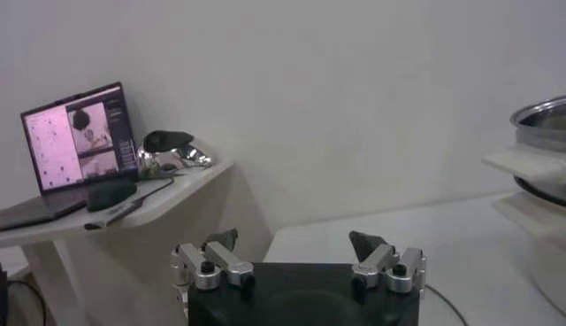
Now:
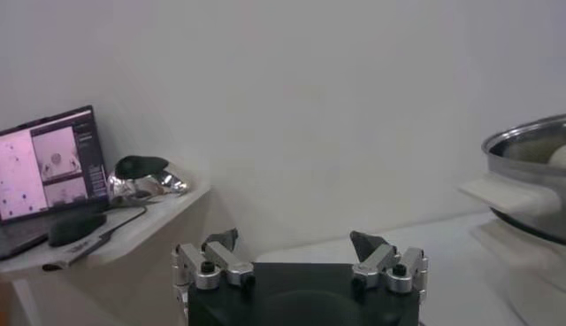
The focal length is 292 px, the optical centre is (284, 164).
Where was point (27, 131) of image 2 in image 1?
[63, 107]
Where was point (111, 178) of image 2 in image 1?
[140, 152]
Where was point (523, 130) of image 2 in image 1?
[557, 103]
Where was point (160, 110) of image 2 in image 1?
[185, 86]
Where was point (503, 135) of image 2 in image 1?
[535, 108]
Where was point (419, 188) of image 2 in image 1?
[442, 166]
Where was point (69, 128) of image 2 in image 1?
[100, 104]
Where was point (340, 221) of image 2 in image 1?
[358, 199]
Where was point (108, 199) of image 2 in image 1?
[137, 172]
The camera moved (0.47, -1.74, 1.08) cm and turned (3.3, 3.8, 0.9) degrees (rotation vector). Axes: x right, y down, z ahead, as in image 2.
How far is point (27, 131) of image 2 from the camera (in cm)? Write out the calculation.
Same point in image 1: (63, 107)
Lens distortion: small
Corrected for the turn = (63, 107) rotated by (-3.3, -3.8, -0.9) degrees = (32, 125)
Parallax in y = 125 - 131 = -6 px, too small to triangulate
Estimated depth: about 73.5 cm
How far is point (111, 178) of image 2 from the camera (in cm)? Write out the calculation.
Same point in image 1: (140, 152)
Lens distortion: small
Corrected for the turn = (140, 152) rotated by (-3.3, -3.8, -0.9) degrees = (115, 171)
Parallax in y = 171 - 178 = -7 px, too small to triangulate
Estimated depth: about 66.9 cm
